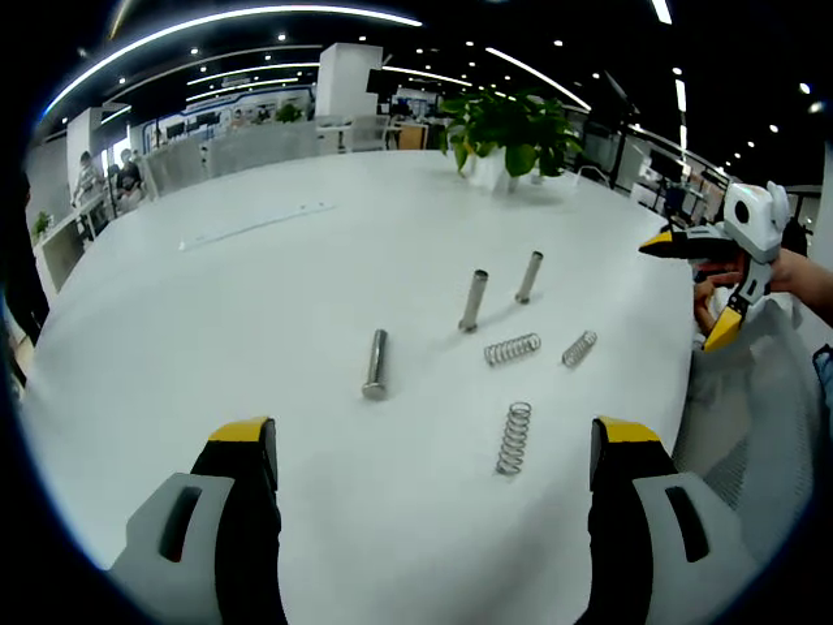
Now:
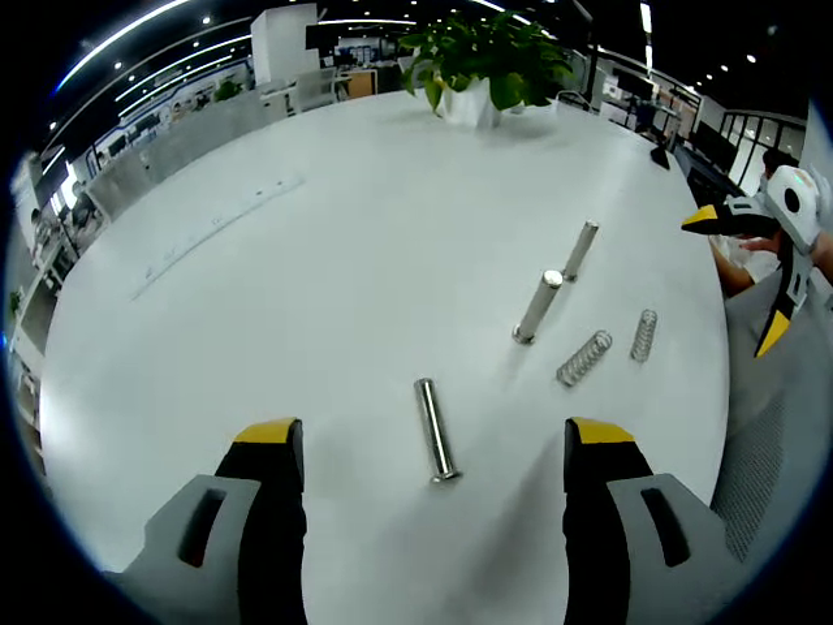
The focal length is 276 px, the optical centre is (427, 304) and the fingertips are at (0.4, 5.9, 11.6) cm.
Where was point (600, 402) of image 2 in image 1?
[520, 385]
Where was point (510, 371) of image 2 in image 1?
[449, 347]
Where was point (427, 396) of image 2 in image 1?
[378, 339]
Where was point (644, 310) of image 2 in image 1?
[587, 331]
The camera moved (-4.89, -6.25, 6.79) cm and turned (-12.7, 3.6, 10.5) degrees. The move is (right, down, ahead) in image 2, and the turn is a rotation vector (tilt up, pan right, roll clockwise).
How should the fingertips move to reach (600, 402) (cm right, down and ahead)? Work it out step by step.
Same point in image 1: (520, 385)
Lens distortion: too large to triangulate
Depth ≈ 15.3 cm
Right of the camera ≈ 11.9 cm
Down from the camera ≈ 6.7 cm
Offset = (right, down, depth) - fingertips = (11.9, 6.7, 15.3) - (0.4, 5.9, 11.6) = (11.5, 0.8, 3.7) cm
Between the fingers? no
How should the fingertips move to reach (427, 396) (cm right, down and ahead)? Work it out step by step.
Same point in image 1: (378, 339)
Lens distortion: small
Without the rotation = (378, 339) rotated by (12.7, -3.6, -10.5) degrees = (362, 288)
Parallax in y = 288 - 396 = -108 px
Pixels from centre = 288 - 304 = -16 px
Depth = (focal length × move down - pixels from centre × move ahead) / parallax = (276 × (-6.25) - (-16) × 6.79) / (-108) = (-1725 - (-108.64)) / (-108) = -1616.36 / (-108) = 15.0 cm
Right of the camera = (x - centre x) × depth / focal length = (427 - 427) × 15.0 / 276 = 0.0 cm
Down from the camera = (y - centre y) × depth / focal length = (396 - 304) × 15.0 / 276 = 5.0 cm
Offset = (right, down, depth) - fingertips = (0.0, 5.0, 15.0) - (0.4, 5.9, 11.6) = (-0.4, -0.9, 3.4) cm
Between the fingers? no
